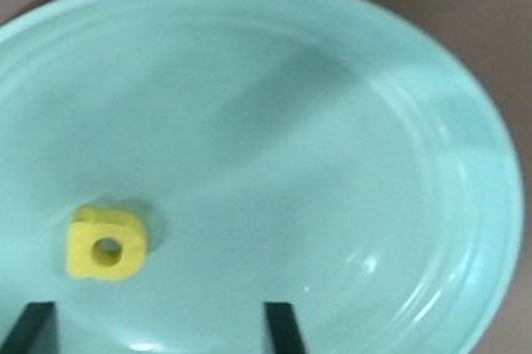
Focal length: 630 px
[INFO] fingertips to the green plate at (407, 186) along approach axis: 41mm.
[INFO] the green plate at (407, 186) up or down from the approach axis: Up.
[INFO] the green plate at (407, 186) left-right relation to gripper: Right.
